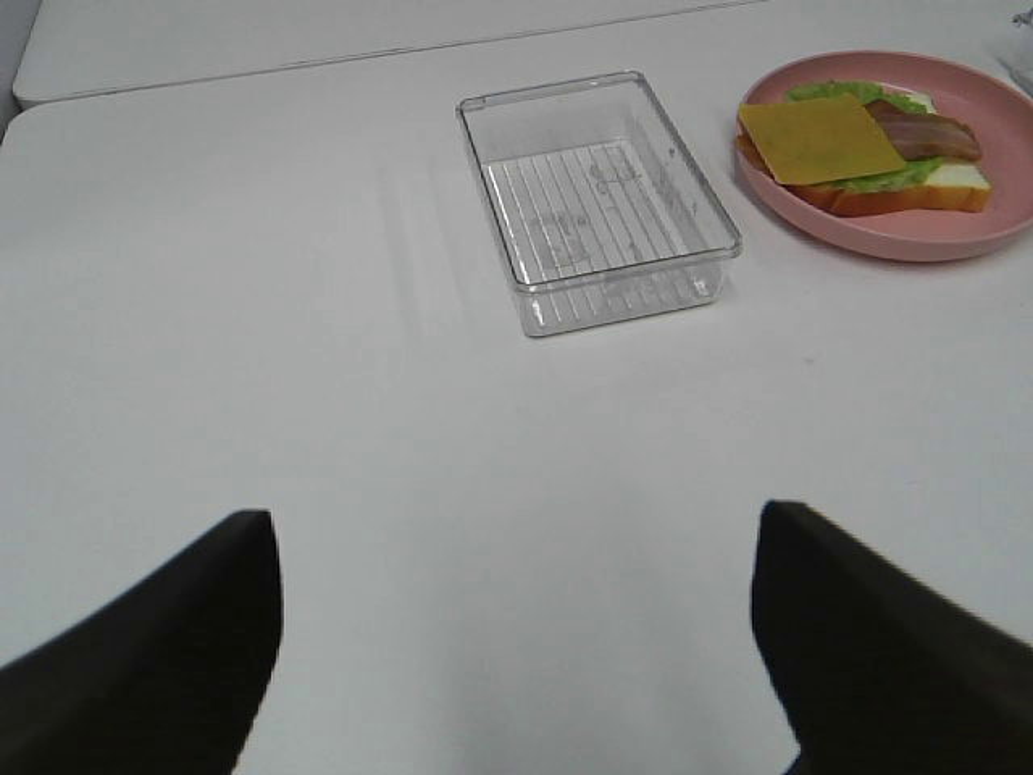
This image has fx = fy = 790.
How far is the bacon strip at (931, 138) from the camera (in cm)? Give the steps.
True size ~ 6.5 cm
Endpoints: (882, 126), (980, 151)
Apparent size = sqrt((980 - 882)**2 + (151 - 126)**2) = 101 px
Distance from the camera = focal length * true size / apparent size = 790 * 6.5 / 101 = 50.8 cm
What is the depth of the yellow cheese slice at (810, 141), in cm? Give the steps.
True size ~ 8.4 cm
Endpoints: (757, 147), (884, 133)
Apparent size = sqrt((884 - 757)**2 + (147 - 133)**2) = 128 px
Distance from the camera = focal length * true size / apparent size = 790 * 8.4 / 128 = 51.8 cm
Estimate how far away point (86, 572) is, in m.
0.383
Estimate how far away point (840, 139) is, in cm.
52.8
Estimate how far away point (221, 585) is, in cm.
9.8
